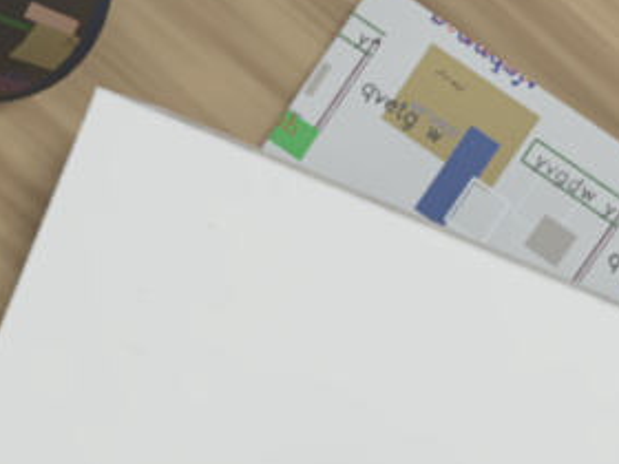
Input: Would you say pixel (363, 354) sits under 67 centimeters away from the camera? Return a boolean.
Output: True
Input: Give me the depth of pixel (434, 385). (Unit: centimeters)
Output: Around 44.3 centimeters.
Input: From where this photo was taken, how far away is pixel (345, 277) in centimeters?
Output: Around 44.7 centimeters.
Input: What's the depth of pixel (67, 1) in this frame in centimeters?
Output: Around 49.8 centimeters.
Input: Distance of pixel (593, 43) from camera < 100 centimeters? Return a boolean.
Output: True
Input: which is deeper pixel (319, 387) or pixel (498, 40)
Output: Pixel (498, 40).
